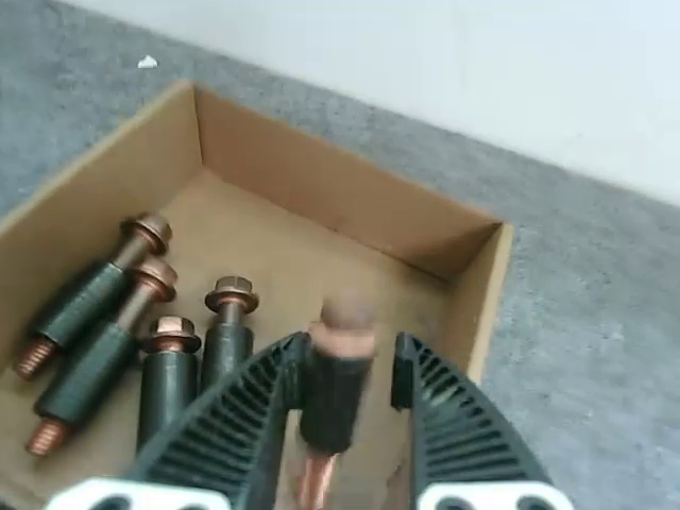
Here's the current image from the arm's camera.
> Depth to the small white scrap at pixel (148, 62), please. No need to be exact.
295 millimetres
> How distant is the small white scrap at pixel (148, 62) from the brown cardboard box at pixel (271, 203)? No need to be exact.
133 millimetres
